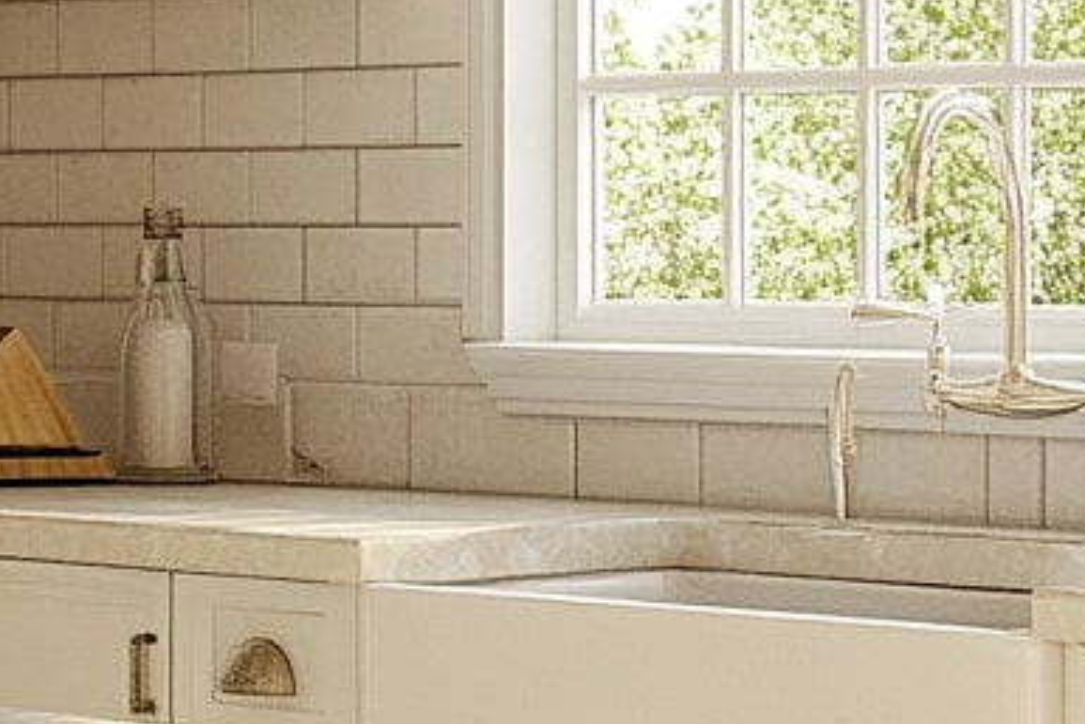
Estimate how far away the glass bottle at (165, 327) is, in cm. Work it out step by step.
Edge pixels: (165, 205), (165, 483)
True size ≈ 35.0 cm
Apparent size = 483 - 205 = 278 px
Focal length ≈ 4000 px
Distance from the camera = focal length × true size / apparent size = 4000 × 35.0 / 278 = 503.6 cm
